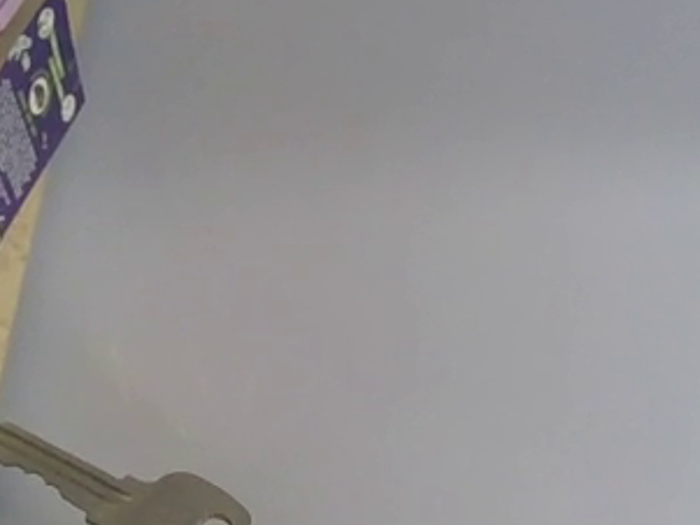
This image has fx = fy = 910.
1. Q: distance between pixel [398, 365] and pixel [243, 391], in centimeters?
Roughly 14.6cm
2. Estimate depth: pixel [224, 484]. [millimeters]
Roughly 834mm
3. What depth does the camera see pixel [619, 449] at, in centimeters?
Roughly 78.8cm
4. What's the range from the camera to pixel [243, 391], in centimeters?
Roughly 83.5cm
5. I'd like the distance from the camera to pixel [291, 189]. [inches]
Roughly 33.0in
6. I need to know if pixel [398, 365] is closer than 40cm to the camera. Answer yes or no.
No
